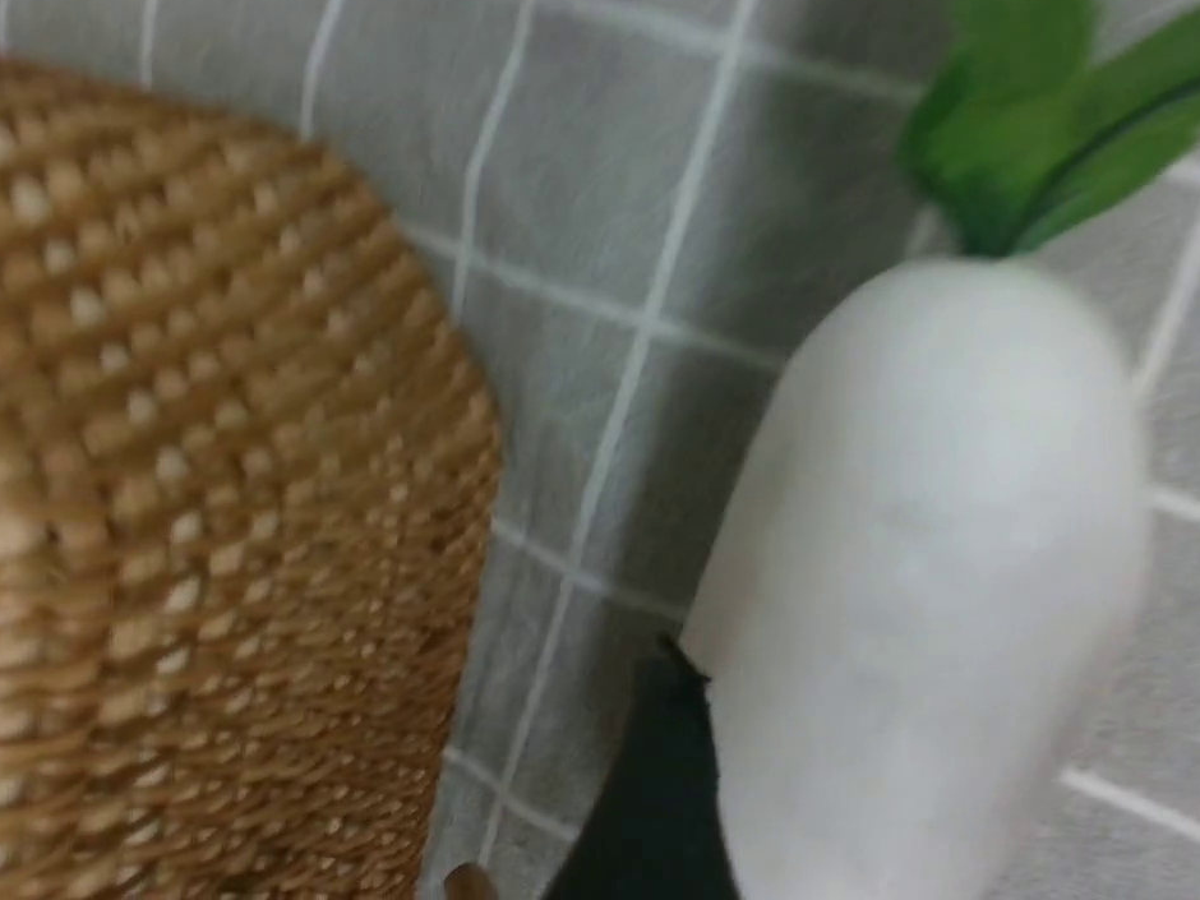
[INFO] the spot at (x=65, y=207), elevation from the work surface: 88 millimetres
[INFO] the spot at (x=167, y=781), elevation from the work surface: 89 millimetres
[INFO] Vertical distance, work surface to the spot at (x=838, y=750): 52 millimetres
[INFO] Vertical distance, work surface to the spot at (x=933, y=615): 52 millimetres
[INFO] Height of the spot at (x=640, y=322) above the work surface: 0 millimetres
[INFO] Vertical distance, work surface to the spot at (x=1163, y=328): 0 millimetres
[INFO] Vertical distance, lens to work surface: 204 millimetres
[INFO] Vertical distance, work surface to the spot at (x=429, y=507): 23 millimetres
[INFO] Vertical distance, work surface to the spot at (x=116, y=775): 98 millimetres
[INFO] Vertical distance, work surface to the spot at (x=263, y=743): 66 millimetres
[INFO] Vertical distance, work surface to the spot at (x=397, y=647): 28 millimetres
